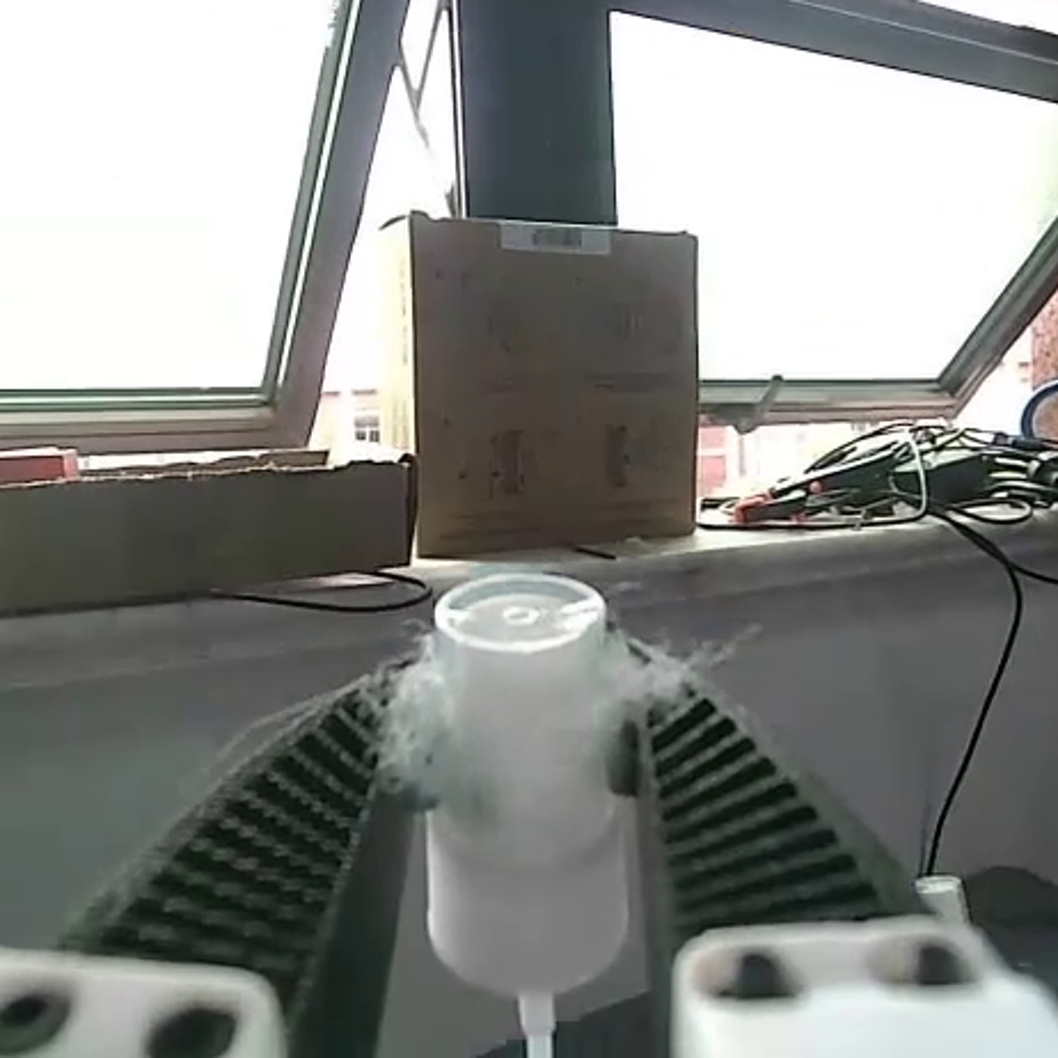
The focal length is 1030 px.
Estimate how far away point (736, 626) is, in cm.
64.9
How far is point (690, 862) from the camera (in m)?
0.09
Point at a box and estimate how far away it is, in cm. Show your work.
Position in the image: (539, 392)
Edges: (539, 225), (539, 546)
Apparent size = 546 - 225 = 321 px
True size ≈ 18.9 cm
Distance from the camera = focal length × true size / apparent size = 1030 × 18.9 / 321 = 60.6 cm
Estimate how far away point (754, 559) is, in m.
0.63
